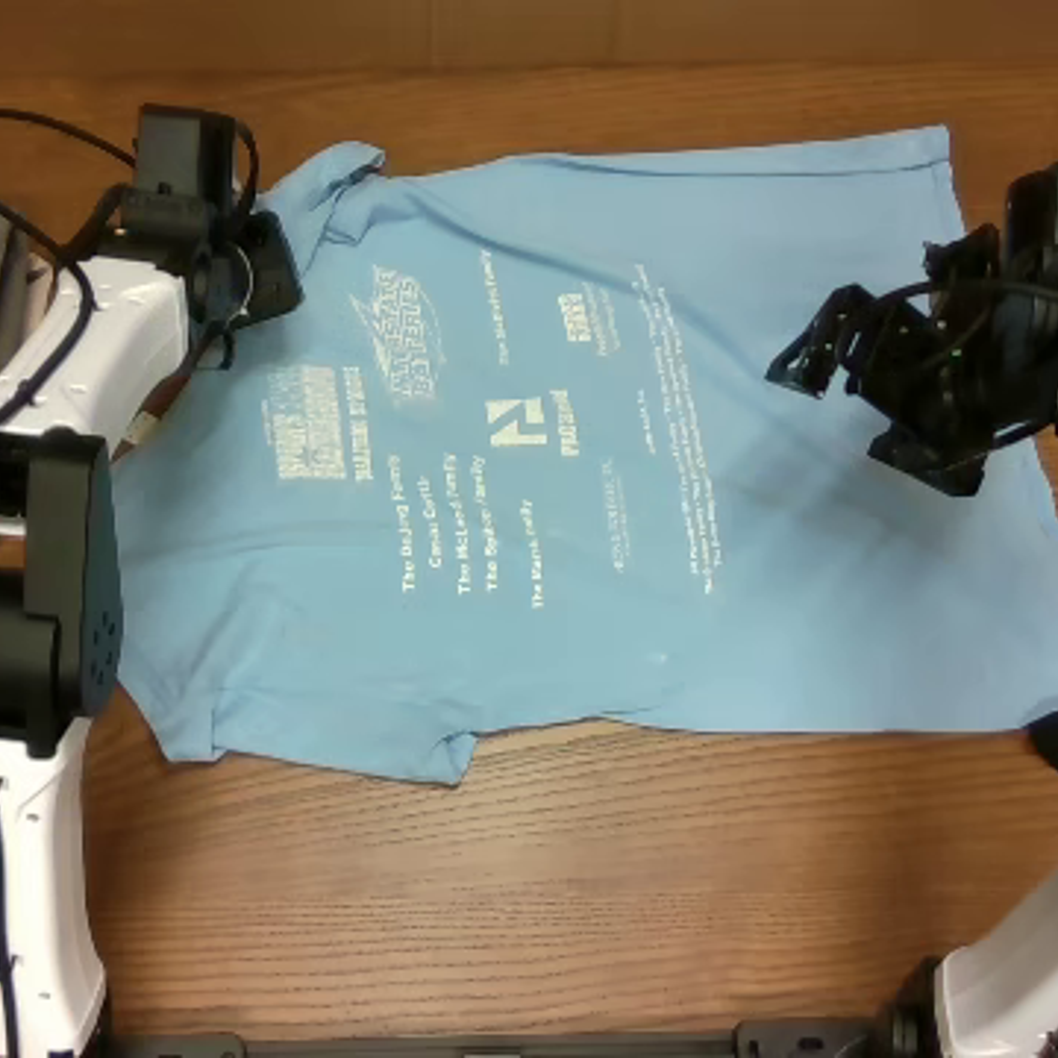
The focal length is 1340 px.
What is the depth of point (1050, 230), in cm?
68.8
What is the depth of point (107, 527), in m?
0.568
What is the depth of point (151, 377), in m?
0.687
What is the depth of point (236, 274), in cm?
84.9
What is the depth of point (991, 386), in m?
0.714
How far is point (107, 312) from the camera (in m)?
0.654
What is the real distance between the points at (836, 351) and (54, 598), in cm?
47.5
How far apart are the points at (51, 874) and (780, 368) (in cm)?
52.6
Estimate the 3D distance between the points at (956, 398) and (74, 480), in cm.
47.9
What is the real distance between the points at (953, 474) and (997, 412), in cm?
8.4
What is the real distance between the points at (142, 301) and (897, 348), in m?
0.428
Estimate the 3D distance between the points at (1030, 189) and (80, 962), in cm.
63.5
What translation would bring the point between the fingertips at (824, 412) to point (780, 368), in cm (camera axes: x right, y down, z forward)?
-3.6, -2.5, -2.9
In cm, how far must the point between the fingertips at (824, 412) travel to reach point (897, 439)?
8.6
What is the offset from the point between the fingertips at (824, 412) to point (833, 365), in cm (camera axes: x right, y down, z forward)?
-2.1, -2.0, -9.0
